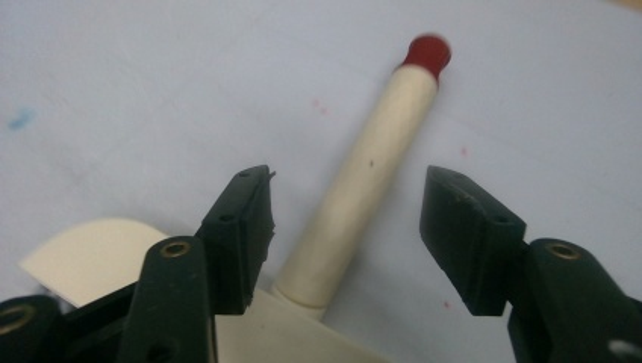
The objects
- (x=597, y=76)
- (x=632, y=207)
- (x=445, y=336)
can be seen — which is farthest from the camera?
(x=597, y=76)

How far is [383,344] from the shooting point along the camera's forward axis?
11.8 centimetres

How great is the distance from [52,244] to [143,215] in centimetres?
3.3

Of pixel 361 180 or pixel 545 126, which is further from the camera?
pixel 545 126

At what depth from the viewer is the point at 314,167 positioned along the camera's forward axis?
0.490 ft

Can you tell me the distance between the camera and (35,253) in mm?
103

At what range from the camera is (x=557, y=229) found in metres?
0.143

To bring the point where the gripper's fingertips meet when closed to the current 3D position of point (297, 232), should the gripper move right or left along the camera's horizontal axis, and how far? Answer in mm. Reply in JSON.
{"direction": "left", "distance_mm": 18}

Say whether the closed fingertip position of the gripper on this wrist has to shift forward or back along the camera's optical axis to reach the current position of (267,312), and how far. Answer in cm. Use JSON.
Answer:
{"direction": "back", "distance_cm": 1.7}

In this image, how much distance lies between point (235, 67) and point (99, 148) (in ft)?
0.249

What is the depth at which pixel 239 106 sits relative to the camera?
0.530 ft

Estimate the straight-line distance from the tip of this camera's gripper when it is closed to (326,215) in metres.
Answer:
0.014

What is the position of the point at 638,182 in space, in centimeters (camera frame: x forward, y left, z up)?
(15.8, -15.3, -0.1)

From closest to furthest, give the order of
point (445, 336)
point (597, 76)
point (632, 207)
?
point (445, 336)
point (632, 207)
point (597, 76)

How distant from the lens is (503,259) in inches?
2.79

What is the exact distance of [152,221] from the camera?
13.3cm

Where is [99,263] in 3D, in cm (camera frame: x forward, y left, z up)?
(10.2, 6.9, -2.6)

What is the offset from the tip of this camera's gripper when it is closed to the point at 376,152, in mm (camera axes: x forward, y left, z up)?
(17, -13, 18)

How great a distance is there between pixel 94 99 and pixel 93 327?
136 mm

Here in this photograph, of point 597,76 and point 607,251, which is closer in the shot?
point 607,251

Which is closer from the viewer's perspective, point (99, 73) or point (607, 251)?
point (607, 251)

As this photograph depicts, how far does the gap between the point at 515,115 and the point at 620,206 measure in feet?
0.203

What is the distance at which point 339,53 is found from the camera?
7.19 inches

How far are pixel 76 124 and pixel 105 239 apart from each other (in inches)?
3.03

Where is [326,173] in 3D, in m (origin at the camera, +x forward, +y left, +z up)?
(0.148, -0.003, 0.004)

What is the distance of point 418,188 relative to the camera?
0.148m

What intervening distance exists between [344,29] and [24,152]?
169mm
